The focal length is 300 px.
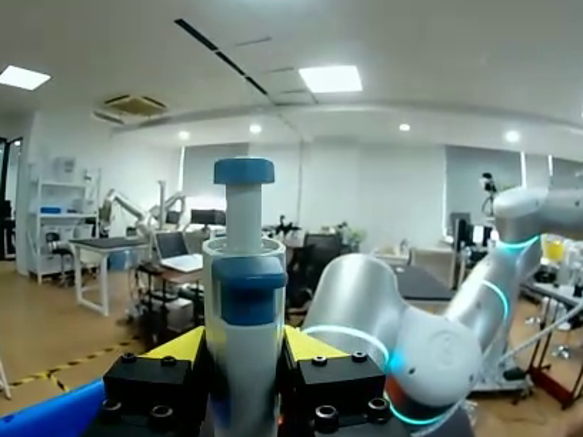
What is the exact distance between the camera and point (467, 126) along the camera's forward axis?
3.686 m

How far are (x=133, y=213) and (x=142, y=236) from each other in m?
0.945

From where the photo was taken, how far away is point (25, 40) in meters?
1.532

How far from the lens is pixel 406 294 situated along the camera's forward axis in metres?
1.706

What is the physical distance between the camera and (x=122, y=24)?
176.7cm

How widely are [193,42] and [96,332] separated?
2.757 m

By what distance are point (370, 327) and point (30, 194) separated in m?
4.950

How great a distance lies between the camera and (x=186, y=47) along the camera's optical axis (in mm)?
2295

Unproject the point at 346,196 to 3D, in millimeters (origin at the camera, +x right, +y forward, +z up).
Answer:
(963, 5225, 379)

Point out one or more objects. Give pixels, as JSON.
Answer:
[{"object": "plunger", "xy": [243, 170]}]

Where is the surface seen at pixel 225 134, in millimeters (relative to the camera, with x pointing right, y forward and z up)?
(-1154, 5173, 1494)

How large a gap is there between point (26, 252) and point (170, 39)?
149.69 inches

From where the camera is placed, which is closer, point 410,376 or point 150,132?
point 410,376

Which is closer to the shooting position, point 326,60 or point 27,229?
point 326,60

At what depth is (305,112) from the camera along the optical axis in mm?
3855

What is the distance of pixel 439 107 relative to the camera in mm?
3296

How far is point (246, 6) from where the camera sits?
1.755 metres

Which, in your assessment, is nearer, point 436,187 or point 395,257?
point 395,257
